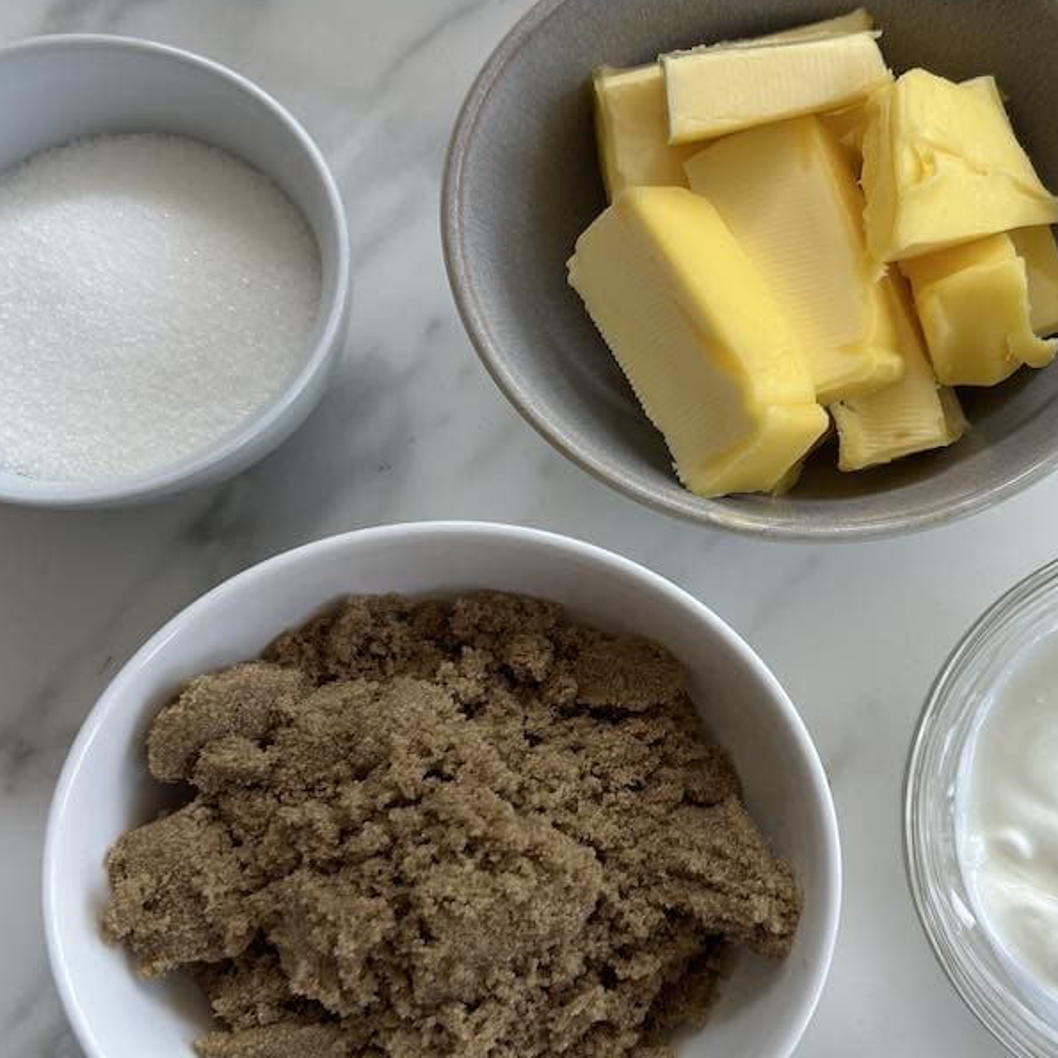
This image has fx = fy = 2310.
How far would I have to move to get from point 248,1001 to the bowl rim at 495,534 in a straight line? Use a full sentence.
The 3D distance between point 248,1001 and the bowl rim at 495,534 comes to 9.4 centimetres.
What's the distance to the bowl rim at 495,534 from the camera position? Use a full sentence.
The bowl rim at 495,534 sits 41.4 centimetres from the camera.
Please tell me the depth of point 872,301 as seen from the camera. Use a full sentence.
Point 872,301 appears at a camera distance of 43.1 centimetres.
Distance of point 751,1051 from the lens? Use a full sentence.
By my estimate, point 751,1051 is 40.6 centimetres from the camera.
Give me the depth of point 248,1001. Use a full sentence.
Along the camera's viewing axis, point 248,1001 is 41.0 centimetres out.
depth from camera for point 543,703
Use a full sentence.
The distance from the camera to point 543,703 is 41.8 centimetres.
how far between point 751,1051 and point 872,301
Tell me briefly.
Straight-line distance, point 751,1051 to point 872,301: 13.9 centimetres.
